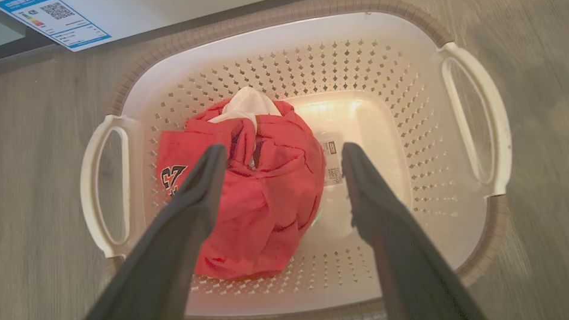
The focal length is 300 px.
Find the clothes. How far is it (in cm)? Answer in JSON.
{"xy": [265, 191], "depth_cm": 22.6}
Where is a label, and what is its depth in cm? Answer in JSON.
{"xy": [332, 162], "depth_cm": 34.9}
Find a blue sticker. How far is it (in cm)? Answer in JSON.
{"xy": [53, 18], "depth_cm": 35.6}
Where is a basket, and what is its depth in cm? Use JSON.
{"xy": [342, 59], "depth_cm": 30.8}
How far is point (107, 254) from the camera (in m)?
0.219
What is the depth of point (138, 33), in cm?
41.8
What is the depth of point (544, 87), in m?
0.348
